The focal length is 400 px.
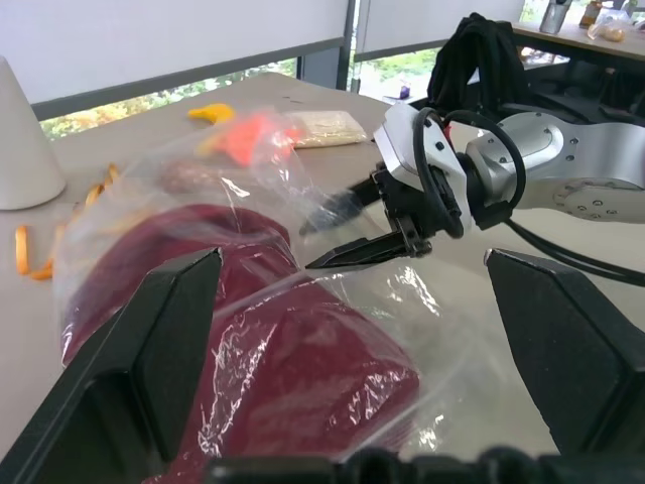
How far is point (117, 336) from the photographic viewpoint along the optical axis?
6.4 centimetres

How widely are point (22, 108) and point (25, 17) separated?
35.5 centimetres

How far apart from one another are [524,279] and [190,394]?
0.075 meters

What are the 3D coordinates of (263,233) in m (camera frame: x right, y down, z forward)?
(-0.040, -0.006, 0.282)

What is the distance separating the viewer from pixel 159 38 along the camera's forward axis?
74.2 cm

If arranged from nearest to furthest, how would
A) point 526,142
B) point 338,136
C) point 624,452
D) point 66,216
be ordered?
point 624,452, point 526,142, point 66,216, point 338,136

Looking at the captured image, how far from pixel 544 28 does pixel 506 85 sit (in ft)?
1.516

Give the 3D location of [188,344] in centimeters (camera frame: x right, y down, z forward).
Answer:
(-2.6, 2.0, 7.8)

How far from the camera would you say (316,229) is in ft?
1.038

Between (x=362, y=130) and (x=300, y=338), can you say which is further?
(x=362, y=130)

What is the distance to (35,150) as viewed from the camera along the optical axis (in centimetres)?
35.1

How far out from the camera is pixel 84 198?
1.268ft

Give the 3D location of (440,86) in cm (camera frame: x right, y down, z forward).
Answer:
(40.6, -52.1, 131.0)

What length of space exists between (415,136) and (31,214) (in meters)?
0.351

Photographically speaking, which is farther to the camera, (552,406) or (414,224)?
(414,224)

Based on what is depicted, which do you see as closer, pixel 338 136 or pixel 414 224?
pixel 414 224

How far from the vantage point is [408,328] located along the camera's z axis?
0.928 ft

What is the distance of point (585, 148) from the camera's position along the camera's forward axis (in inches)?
9.73

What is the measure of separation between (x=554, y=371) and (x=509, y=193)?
0.688 ft

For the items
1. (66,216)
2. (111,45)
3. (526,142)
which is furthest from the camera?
(111,45)

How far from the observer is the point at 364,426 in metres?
0.156

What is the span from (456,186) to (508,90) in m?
1.215

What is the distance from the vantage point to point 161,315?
68 mm
